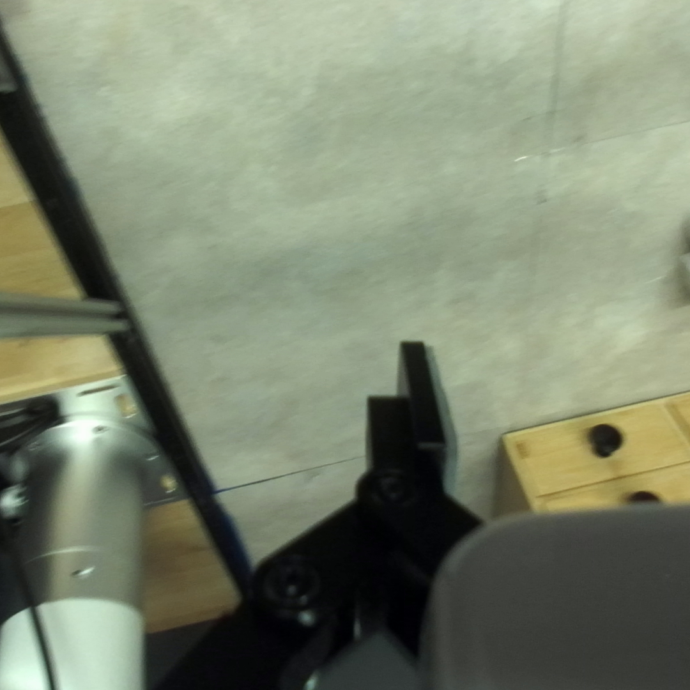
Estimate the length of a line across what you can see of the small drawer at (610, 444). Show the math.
True span ≈ 16.8 cm
Endpoints: (511, 467), (678, 429)
Span in the image = sqrt((678 - 511)^2 + (467 - 429)^2) = 171 px
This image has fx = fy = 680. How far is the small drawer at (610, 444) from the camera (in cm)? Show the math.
Depth = focal length * true span / span in the image = 680 * 16.8 / 171 = 66.8 cm
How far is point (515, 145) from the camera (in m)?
0.46
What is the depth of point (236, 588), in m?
0.81
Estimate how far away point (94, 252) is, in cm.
44.2
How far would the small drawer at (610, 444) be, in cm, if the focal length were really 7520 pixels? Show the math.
Depth = focal length * true span / span in the image = 7520 * 16.8 / 171 = 738.8 cm
